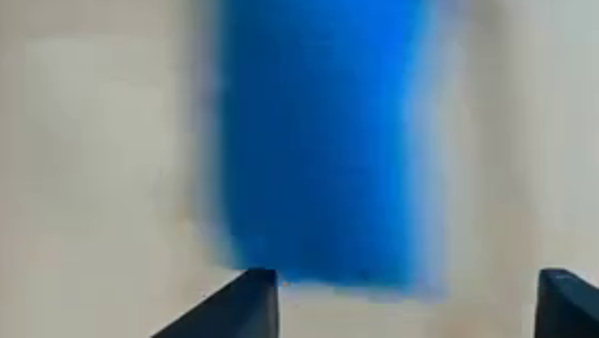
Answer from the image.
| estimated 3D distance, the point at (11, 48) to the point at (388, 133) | 112mm |
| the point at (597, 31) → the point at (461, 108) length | 48mm |
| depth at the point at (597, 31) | 201mm |
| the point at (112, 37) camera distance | 205mm |
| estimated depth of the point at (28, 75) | 205mm |
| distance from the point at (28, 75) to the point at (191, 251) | 69mm |
